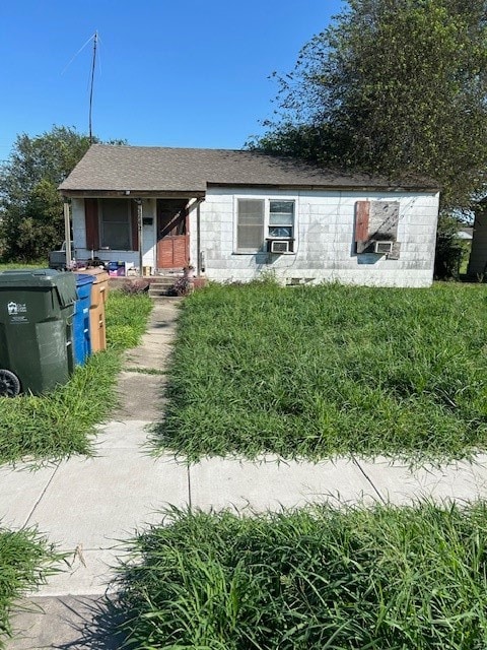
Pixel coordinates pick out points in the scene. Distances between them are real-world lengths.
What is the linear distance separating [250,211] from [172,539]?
39.6 feet

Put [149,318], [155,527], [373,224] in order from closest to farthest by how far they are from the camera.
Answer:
[155,527], [149,318], [373,224]

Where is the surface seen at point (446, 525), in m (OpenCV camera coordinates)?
(1.10, 1.08, 2.48)

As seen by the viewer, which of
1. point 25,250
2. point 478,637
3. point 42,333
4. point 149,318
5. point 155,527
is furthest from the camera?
point 25,250

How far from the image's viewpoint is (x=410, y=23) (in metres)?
14.4

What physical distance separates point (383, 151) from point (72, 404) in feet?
50.2

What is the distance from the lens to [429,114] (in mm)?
15250

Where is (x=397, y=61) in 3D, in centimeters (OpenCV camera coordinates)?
(499, -854, 1485)

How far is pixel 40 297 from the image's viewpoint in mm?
4320

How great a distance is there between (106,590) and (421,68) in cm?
1696

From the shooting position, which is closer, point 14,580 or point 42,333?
point 14,580

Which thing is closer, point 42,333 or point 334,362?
point 42,333

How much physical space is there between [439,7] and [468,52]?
5.65 ft

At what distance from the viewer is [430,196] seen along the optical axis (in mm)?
14164

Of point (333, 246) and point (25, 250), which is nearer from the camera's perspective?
point (333, 246)

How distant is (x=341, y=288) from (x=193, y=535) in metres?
9.09

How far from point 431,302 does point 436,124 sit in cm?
940

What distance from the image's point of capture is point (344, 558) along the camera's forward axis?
6.69ft

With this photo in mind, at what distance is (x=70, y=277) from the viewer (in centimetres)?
471

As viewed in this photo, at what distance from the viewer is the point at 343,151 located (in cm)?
1695

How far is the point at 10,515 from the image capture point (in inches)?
110

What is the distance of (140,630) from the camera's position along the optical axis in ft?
6.20

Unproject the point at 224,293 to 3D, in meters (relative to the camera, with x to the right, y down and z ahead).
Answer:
(-0.44, -0.76, 10.84)
